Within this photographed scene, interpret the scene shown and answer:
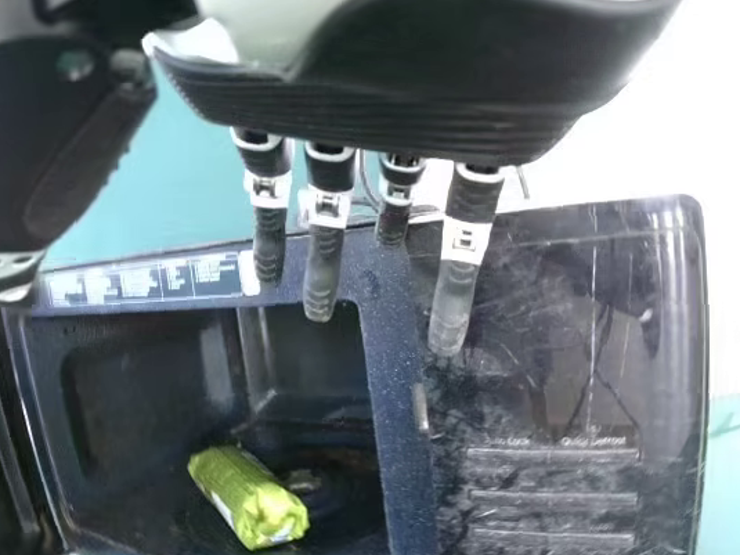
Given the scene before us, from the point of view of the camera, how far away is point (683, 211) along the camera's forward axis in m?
0.155

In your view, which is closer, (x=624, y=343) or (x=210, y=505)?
(x=624, y=343)

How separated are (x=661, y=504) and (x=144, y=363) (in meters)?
0.474

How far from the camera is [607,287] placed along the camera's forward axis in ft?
0.556

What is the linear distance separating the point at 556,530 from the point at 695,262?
0.116 meters

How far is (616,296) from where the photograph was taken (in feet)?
0.553

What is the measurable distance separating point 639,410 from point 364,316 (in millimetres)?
126

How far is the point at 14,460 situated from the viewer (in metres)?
0.351

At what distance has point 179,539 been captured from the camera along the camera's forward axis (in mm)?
362

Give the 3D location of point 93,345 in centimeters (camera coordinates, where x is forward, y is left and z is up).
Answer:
(44.4, 25.9, -6.4)

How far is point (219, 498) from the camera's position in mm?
395

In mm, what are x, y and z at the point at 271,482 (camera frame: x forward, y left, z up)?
(389, 78, -163)

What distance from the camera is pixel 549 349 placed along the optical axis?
7.12 inches

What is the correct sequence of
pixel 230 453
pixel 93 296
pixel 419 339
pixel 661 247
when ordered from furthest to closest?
1. pixel 230 453
2. pixel 93 296
3. pixel 419 339
4. pixel 661 247

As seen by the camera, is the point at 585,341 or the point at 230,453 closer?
the point at 585,341

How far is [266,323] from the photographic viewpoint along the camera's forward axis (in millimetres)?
652

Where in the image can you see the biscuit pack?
(248,496)

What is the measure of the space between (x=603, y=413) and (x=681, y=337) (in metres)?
0.039
